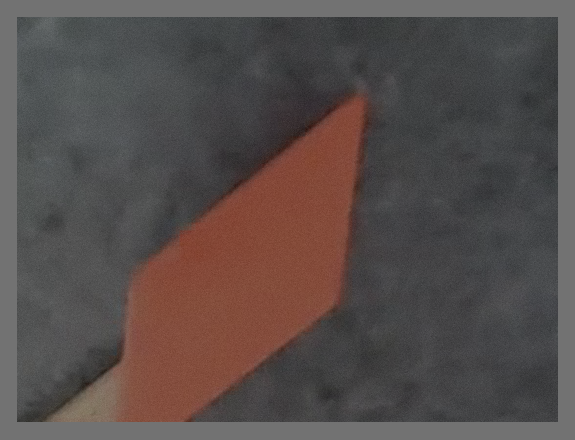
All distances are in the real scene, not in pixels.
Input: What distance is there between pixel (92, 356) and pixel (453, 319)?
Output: 6.7 cm
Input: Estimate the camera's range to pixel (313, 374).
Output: Maybe 16.8 cm.
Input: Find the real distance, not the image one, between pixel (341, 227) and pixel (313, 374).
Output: Close to 3.2 cm.
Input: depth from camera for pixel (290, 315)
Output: It's roughly 15.6 cm from the lens.
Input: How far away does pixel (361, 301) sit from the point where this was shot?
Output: The depth is 16.5 cm.
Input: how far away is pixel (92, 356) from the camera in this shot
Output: I'd estimate 16.5 cm.
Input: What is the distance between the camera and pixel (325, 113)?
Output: 15.5 cm from the camera.
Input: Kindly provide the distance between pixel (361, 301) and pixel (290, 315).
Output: Looks like 1.6 cm.
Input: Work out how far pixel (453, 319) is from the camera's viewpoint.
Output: About 16.6 cm from the camera.
